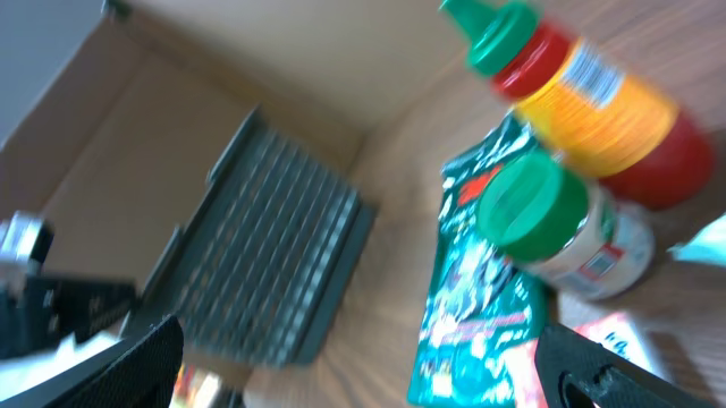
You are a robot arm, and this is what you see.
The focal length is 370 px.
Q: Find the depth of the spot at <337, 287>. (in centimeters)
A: 64 cm
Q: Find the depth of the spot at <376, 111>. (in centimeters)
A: 101 cm
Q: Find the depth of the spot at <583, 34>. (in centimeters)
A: 39 cm
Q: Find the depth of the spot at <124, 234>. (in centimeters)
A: 83 cm
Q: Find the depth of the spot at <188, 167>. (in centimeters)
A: 91 cm
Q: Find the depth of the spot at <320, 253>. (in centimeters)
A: 63 cm
